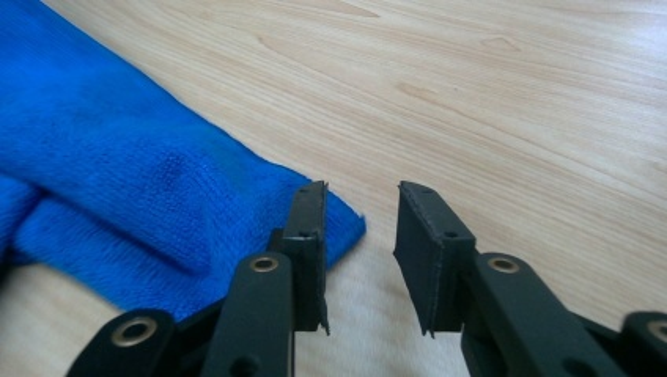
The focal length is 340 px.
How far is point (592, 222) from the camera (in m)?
0.134
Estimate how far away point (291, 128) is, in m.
0.166
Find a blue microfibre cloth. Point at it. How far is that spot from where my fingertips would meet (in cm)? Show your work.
Where the fingertips would meet: pixel (359, 208), depth ≈ 11.2 cm
Blue microfibre cloth: pixel (142, 200), depth ≈ 11.6 cm
Forward = object depth - fingertip depth = 11.6 - 11.2 = 0.4 cm
Right of the fingertips ≈ -7.3 cm
Down from the fingertips ≈ -0.2 cm
Distance = √(forward² + right² + down²) = √(0.4² + (-7.3)² + (-0.2)²) = 7.3 cm
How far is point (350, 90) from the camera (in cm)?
17.8
